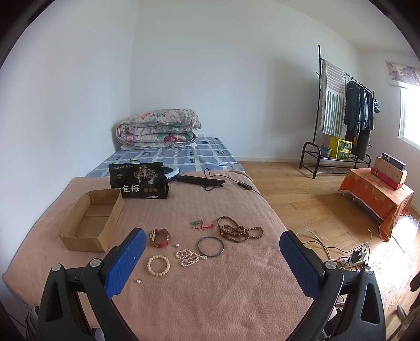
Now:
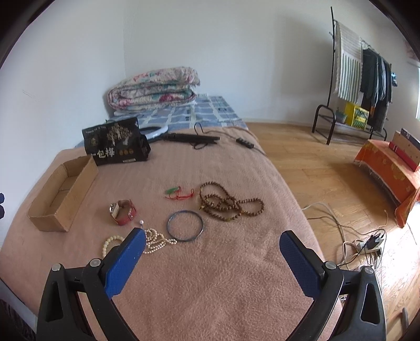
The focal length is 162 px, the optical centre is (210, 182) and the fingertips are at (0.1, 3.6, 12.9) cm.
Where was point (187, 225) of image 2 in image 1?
[212, 246]
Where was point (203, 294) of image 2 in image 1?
[231, 288]
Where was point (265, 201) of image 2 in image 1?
[264, 228]
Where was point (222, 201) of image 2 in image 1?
[234, 229]
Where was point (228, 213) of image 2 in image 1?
[240, 237]
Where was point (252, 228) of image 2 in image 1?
[256, 246]
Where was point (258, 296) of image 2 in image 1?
[266, 287]
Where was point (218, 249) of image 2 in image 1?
[236, 259]
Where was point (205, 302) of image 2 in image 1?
[233, 293]
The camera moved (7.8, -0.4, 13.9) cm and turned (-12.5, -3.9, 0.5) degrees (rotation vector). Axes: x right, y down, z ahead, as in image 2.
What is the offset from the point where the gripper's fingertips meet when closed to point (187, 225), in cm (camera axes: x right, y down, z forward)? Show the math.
Same point in image 1: (212, 246)
Lens distortion: small
Corrected for the turn = (212, 246) rotated by (12.5, 3.9, -0.5) degrees = (223, 208)
Disparity in x = 223 - 187 = 36 px
Pixels from centre = 223 - 210 = 13 px
Depth = (focal length · move right - pixels from centre · move ahead) / disparity = (162 · 7.8 - 13 · 13.9) / 36 = (1263.6 - 180.7) / 36 = 1082.9 / 36 = 30.1 cm
Right of the camera ≈ -4.6 cm
Down from the camera ≈ 8.3 cm
From the fingertips = (right, down, depth) - fingertips = (-4.6, 8.3, 30.1) - (0.1, 3.6, 12.9) = (-4.7, 4.7, 17.2) cm
Between the fingers? no
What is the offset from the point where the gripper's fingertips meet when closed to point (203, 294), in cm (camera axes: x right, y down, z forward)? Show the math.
Same point in image 1: (231, 288)
Lens distortion: large, but it mostly cancels out here
Corrected for the turn = (231, 288) rotated by (12.5, 3.9, -0.5) degrees = (240, 244)
Disparity in y = 244 - 294 = -50 px
Pixels from centre = 244 - 182 = 62 px
Depth = (focal length · move down - pixels from centre · move ahead) / disparity = (162 · (-0.4) - 62 · 13.9) / (-50) = (-64.8 - 861.8) / (-50) = -926.6 / (-50) = 18.5 cm
Right of the camera ≈ -1.1 cm
Down from the camera ≈ 15.5 cm
From the fingertips = (right, down, depth) - fingertips = (-1.1, 15.5, 18.5) - (0.1, 3.6, 12.9) = (-1.2, 11.9, 5.6) cm
Between the fingers? no
